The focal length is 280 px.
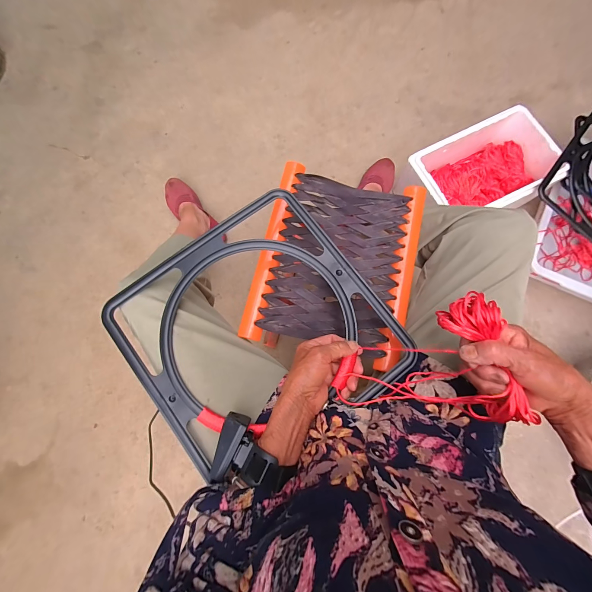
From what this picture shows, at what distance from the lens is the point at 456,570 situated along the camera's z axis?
6.15 inches

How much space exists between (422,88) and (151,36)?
3.199ft

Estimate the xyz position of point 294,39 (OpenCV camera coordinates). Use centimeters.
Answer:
(-0.4, -89.0, 95.7)

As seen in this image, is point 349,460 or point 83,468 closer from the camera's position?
point 349,460

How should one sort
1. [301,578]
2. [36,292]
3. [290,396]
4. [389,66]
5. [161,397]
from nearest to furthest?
1. [301,578]
2. [290,396]
3. [161,397]
4. [36,292]
5. [389,66]

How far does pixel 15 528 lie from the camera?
26.37 inches

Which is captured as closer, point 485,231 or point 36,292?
point 485,231

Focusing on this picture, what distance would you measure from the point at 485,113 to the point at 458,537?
1133 mm

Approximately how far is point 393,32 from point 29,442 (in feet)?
5.479

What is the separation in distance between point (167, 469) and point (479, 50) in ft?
5.266

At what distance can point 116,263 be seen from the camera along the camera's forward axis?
2.561 feet

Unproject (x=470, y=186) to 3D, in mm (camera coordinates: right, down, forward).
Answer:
(487, -307, 769)

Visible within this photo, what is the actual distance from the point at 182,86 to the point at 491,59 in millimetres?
1039

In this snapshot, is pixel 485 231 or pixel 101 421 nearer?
pixel 485 231

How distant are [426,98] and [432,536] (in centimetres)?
112.8

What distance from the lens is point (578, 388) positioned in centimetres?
26.4

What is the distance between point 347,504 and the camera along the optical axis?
0.225 meters

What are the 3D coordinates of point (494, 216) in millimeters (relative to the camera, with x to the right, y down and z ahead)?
(299, -120, 415)

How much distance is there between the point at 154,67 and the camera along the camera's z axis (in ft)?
3.101

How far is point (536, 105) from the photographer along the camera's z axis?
873mm

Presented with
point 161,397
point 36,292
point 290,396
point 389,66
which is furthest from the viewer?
point 389,66

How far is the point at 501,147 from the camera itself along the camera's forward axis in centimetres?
77.0

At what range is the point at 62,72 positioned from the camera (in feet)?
3.104
